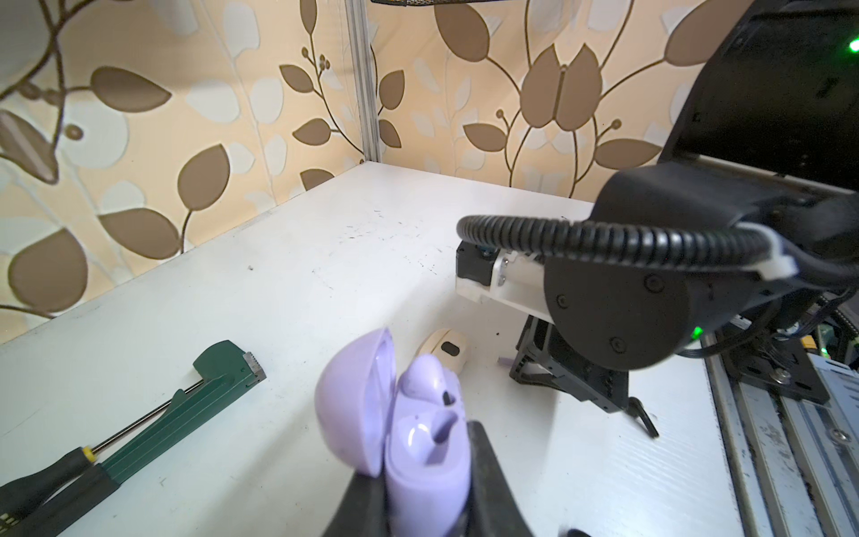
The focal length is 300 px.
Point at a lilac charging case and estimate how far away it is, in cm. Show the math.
Location: (380, 426)
Endpoints: (355, 470), (460, 392)
Apparent size = √((460 - 355)² + (470 - 392)²) = 131 px
True size ≈ 3.4 cm
Depth = focal length · true size / apparent size = 300 · 3.4 / 131 = 7.8 cm
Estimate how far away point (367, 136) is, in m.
0.815
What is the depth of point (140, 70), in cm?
40.7
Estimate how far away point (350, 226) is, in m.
0.535
